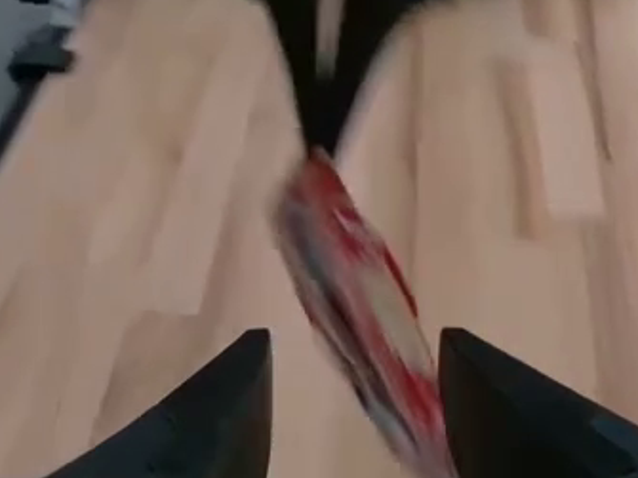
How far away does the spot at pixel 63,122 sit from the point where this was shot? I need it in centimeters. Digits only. 52.2
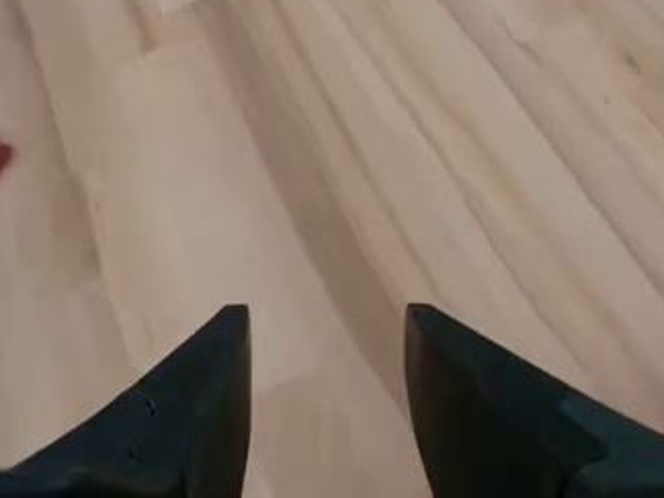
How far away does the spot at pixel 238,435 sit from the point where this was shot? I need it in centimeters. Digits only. 8.8
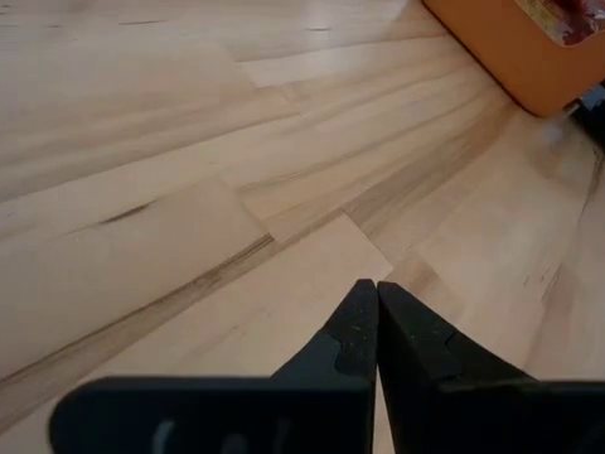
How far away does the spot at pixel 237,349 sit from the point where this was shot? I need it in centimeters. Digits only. 15.7
